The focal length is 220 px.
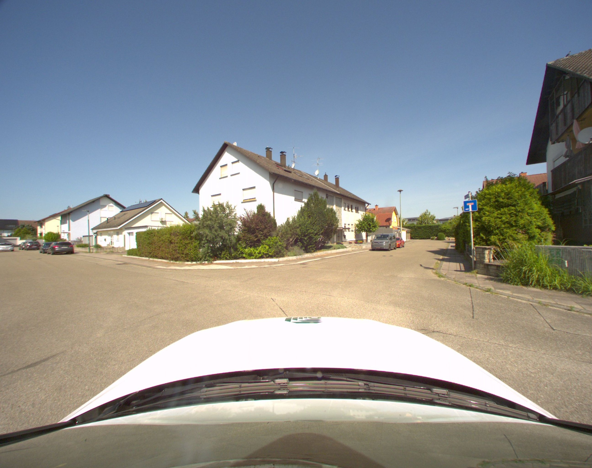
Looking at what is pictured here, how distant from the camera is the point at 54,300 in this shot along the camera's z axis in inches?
239

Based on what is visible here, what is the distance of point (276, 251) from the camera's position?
14707 millimetres

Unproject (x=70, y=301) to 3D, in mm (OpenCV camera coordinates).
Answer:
(-5893, 1754, 5696)

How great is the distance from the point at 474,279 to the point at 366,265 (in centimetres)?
472

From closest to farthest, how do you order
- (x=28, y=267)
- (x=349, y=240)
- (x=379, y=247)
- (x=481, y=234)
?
1. (x=481, y=234)
2. (x=28, y=267)
3. (x=379, y=247)
4. (x=349, y=240)

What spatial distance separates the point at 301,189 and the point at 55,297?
58.5ft

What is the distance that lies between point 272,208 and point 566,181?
1726 centimetres

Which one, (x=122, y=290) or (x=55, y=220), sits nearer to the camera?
(x=122, y=290)

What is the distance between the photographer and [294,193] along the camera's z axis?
20750 mm

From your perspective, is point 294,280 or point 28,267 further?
point 28,267

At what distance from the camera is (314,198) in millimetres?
19945

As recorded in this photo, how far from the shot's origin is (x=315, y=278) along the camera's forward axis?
8135 millimetres

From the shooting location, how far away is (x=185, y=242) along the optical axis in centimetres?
1281

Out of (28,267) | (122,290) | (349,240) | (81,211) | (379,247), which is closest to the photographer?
(122,290)

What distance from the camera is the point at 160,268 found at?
12.1 metres

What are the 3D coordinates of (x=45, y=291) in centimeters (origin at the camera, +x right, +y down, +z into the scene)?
(-831, 188, 723)

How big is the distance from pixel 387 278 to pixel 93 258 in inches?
1003

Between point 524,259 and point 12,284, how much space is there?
17.8m

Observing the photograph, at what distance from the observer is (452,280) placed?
756 cm

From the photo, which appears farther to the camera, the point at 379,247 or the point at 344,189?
the point at 344,189

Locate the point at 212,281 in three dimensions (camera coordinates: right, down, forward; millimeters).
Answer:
(-3171, 1754, 8064)

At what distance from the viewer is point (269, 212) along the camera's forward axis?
16.0 m

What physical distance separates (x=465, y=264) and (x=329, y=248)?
12.2 meters
